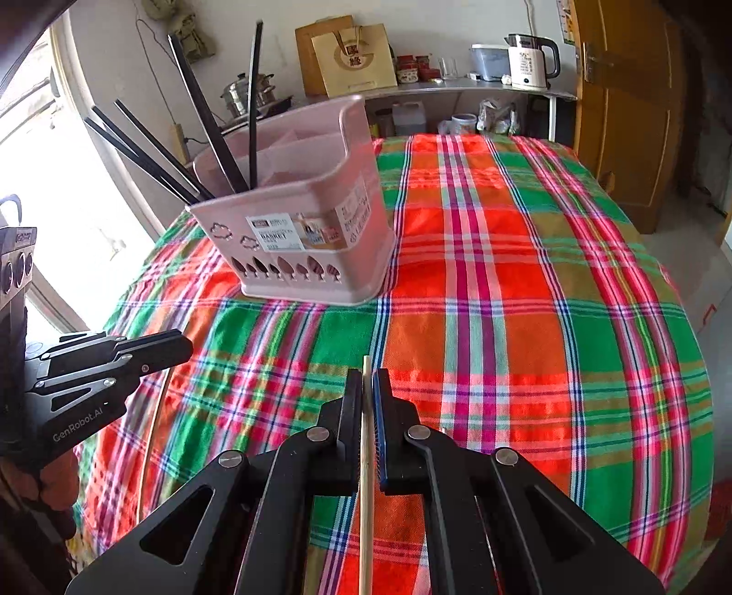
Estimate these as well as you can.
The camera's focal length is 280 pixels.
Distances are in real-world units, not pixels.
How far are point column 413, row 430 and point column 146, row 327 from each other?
About 35.2 cm.

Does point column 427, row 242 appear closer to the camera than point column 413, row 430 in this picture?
No.

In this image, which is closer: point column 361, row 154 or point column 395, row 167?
Point column 361, row 154.

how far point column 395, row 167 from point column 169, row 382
About 39.1 cm.

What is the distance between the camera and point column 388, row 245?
About 24.4 cm.

